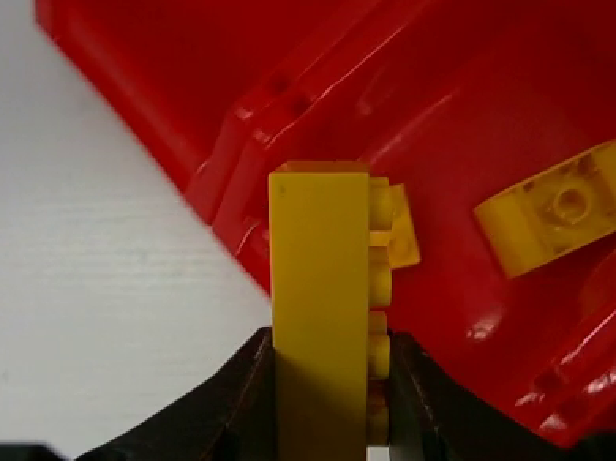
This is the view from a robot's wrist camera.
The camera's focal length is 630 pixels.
What distance is the red tray at (564, 14) from the robot's fingertips? 0.182 m
Does the TCP fall short of the yellow lego at (593, 194) after 0.04 m along its heading? yes
